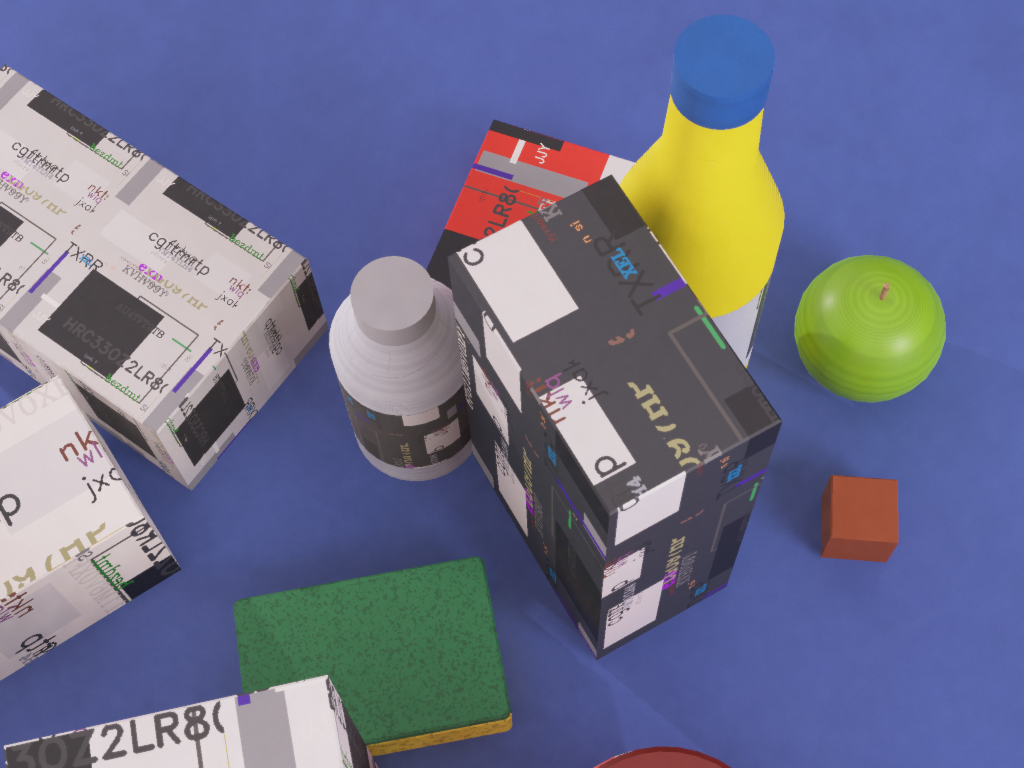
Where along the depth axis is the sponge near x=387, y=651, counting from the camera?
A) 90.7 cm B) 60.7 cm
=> B)
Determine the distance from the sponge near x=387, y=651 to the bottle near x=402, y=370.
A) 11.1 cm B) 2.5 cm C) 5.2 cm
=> A)
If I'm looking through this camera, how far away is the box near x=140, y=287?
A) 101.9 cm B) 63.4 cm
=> B)
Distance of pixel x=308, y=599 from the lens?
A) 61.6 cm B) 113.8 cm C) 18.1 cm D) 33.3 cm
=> A)
